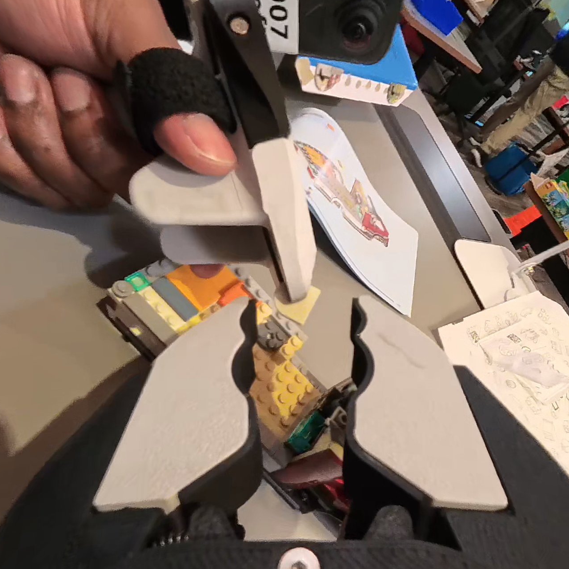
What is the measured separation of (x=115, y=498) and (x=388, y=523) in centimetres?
4.7

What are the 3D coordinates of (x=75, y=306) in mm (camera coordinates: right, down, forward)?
(-98, 12, 176)

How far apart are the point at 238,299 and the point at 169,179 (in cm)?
4.9

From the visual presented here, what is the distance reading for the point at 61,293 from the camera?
0.578ft

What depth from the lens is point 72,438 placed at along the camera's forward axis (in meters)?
0.074

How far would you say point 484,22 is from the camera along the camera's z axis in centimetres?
319.9

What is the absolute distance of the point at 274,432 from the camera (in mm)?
165

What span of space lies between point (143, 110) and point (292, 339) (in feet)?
0.386

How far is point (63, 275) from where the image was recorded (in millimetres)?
182

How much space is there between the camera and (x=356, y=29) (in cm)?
19.3

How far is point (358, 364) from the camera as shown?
10.0 cm

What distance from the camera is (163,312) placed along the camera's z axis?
0.555ft

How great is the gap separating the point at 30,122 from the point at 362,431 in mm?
157

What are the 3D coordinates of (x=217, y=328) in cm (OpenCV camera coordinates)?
(-2.0, 1.4, 10.8)

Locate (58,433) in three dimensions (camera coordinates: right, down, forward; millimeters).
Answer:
(-90, 61, 144)

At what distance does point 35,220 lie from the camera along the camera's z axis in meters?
0.190
